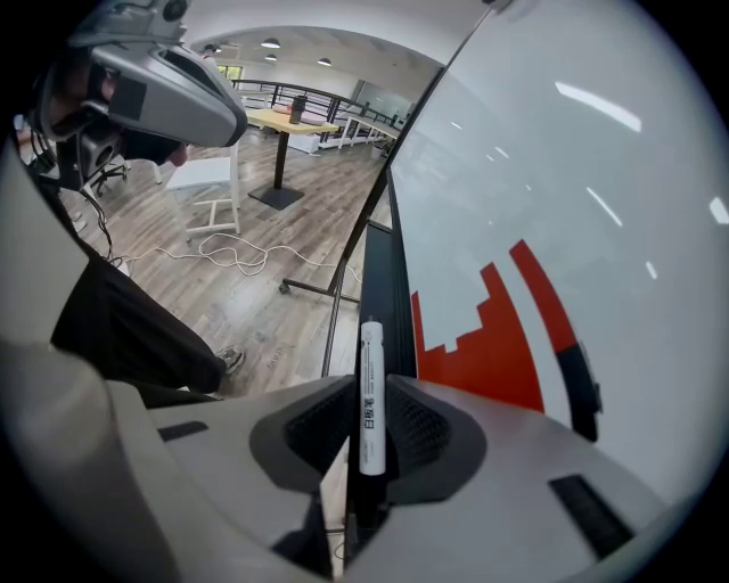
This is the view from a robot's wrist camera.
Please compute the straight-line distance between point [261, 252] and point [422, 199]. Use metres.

~1.19 m

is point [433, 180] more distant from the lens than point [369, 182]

no

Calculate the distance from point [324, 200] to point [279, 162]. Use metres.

~0.56 m

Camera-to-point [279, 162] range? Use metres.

~1.20 m

